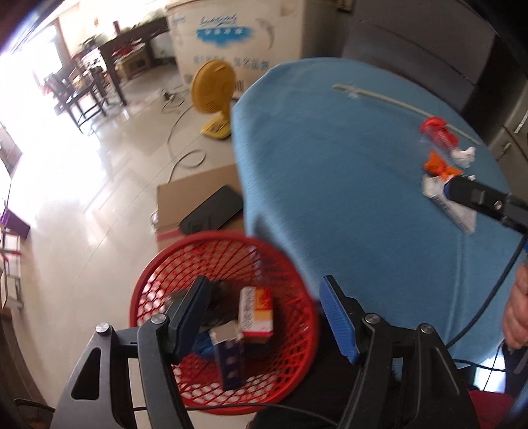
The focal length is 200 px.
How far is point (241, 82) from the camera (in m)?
1.061
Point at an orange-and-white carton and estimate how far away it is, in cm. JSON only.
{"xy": [256, 311], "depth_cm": 24.5}
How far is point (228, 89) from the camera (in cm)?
93.4
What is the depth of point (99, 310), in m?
0.677
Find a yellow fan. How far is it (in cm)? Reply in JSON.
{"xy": [213, 96], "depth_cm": 89.6}
